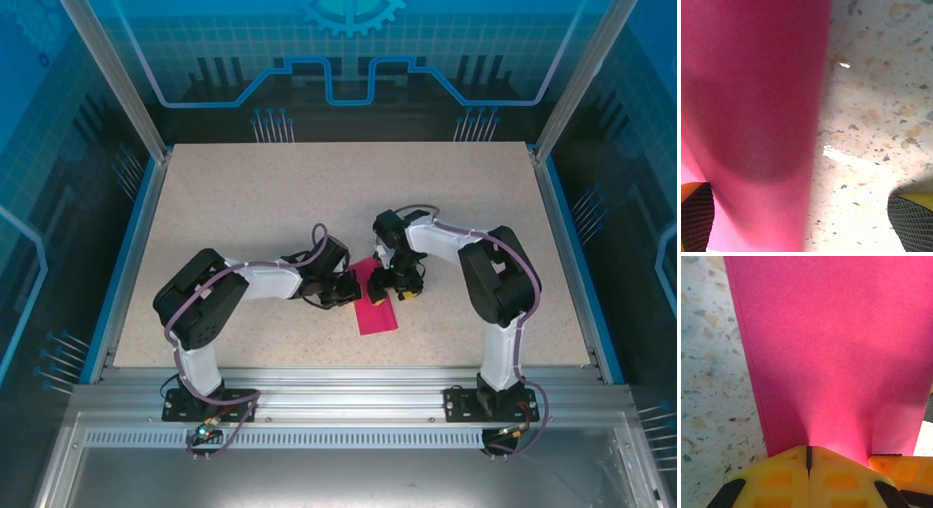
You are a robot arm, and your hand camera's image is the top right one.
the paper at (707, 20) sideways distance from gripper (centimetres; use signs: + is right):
-2.1
